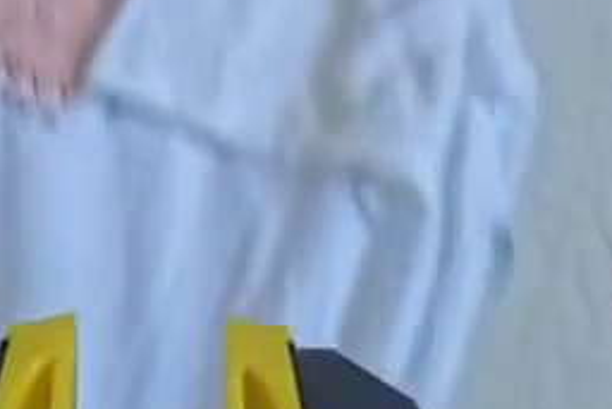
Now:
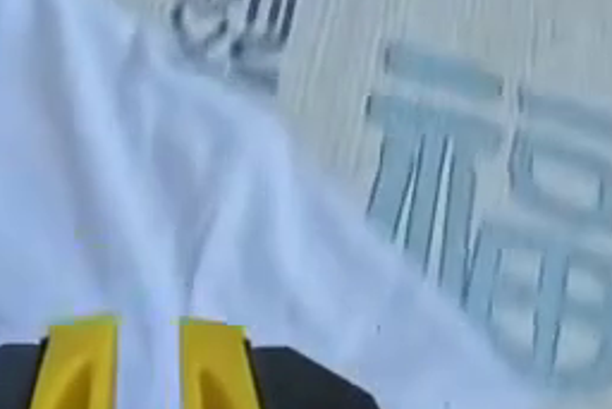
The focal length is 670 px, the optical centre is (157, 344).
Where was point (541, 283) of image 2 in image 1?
out of view
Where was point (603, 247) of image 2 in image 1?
out of view
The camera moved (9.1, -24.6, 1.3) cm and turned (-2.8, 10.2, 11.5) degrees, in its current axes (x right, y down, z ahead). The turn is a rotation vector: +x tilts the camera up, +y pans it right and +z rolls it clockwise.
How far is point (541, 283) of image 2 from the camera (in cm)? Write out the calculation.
Match in image 1: out of view, so can't triangulate
Depth by eye ≈ 22.5 cm
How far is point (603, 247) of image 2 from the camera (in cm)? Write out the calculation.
Match in image 1: out of view, so can't triangulate
Depth by eye ≈ 22.6 cm
